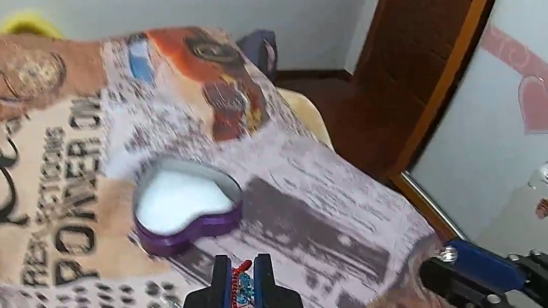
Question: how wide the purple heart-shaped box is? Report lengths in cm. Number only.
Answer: 10.0

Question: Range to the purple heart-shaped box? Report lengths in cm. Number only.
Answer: 27.4

